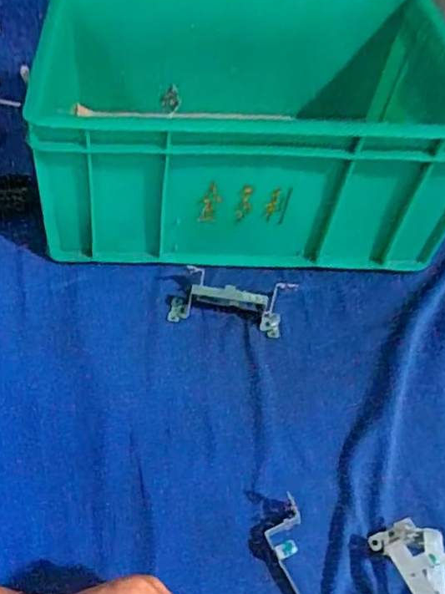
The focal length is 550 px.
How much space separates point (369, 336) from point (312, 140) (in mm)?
176

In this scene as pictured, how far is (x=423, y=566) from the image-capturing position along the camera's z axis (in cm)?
35.3

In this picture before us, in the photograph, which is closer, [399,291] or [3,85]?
[399,291]

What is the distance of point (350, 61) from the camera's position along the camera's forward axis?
78.0 cm

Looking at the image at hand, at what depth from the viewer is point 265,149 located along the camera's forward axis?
52.7 centimetres

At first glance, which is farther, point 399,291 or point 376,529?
point 399,291

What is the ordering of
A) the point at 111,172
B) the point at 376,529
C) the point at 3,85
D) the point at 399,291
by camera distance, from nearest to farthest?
1. the point at 376,529
2. the point at 111,172
3. the point at 399,291
4. the point at 3,85

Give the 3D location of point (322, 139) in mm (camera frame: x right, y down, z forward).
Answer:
(76, -118, 527)

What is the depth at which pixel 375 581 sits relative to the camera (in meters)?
0.372

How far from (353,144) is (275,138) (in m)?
0.068

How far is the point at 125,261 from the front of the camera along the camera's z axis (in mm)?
591

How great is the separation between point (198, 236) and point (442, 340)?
25.0 cm

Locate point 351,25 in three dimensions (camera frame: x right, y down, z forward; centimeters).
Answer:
(13.1, -28.1, 75.2)

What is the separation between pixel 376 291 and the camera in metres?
0.600

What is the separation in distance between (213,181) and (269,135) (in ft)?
0.201

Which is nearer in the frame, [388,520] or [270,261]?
[388,520]

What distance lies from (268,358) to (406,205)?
0.635 ft

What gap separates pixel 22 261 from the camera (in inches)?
22.49

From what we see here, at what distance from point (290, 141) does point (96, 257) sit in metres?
0.209

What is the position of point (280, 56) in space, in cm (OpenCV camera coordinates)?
(5.5, -25.8, 75.4)

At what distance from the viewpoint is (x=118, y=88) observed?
0.696 metres

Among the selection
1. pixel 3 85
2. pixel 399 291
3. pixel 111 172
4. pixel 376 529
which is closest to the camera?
pixel 376 529

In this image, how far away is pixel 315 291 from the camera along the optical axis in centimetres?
58.7
